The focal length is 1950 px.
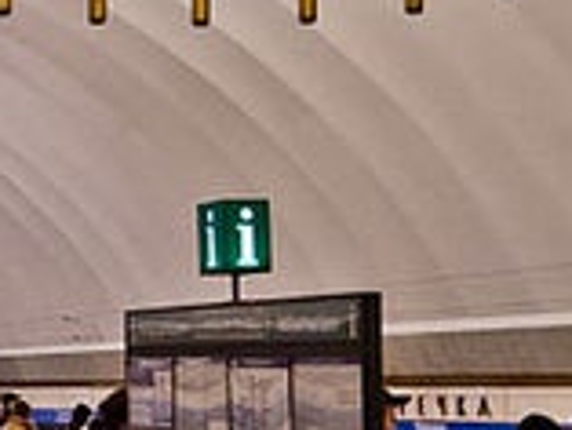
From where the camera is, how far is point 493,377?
1547 cm

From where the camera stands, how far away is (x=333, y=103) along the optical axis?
1513cm

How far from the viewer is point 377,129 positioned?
15.0m

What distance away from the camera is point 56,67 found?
17785 millimetres

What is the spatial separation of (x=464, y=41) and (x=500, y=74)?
32cm

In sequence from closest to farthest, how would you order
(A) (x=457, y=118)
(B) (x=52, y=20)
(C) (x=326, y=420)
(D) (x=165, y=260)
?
(C) (x=326, y=420) → (A) (x=457, y=118) → (B) (x=52, y=20) → (D) (x=165, y=260)

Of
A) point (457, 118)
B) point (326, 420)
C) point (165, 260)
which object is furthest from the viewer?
point (165, 260)

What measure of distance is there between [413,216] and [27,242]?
29.0 ft

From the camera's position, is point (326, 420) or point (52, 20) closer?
point (326, 420)

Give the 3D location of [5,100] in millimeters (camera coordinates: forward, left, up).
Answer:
(19706, 2822, 1161)

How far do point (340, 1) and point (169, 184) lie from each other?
5.51 metres

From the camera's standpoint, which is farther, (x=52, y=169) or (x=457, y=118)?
(x=52, y=169)

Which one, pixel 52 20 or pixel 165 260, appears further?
pixel 165 260

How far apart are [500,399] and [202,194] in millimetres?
3984

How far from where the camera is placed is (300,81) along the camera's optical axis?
1509 cm

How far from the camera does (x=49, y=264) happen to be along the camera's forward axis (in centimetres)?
2309

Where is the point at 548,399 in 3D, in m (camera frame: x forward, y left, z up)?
(14.82, -1.86, -1.33)

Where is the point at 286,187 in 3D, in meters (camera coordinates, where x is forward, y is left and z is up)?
(16.97, 0.01, 0.23)

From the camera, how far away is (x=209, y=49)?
621 inches

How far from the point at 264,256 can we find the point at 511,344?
4884 mm

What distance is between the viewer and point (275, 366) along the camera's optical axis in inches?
302

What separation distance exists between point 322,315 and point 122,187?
12.3m

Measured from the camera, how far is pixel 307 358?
743 cm
